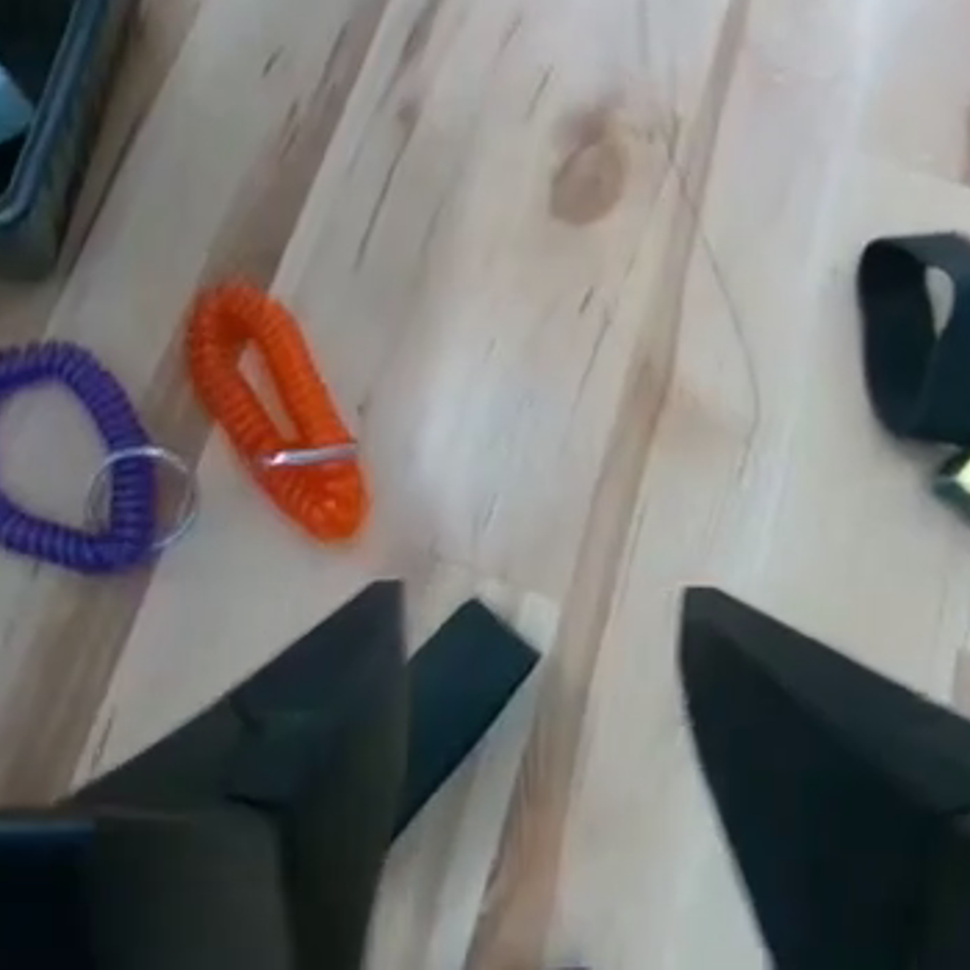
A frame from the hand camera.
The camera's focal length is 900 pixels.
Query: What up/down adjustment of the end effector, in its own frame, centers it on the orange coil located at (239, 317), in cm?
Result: up 2.0 centimeters
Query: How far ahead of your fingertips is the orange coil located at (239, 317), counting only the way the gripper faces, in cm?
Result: 10.6 centimeters
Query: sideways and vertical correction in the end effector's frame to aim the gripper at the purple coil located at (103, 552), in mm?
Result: left 84 millimeters, then down 23 millimeters
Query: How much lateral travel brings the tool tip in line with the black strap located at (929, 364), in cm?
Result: right 10.0 centimeters
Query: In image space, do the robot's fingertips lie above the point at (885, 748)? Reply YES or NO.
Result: YES
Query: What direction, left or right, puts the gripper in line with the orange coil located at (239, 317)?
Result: left
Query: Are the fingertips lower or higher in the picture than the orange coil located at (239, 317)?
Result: lower
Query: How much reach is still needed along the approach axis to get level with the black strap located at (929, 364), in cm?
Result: 11.0 centimeters
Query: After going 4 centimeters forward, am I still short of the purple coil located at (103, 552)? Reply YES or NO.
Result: YES
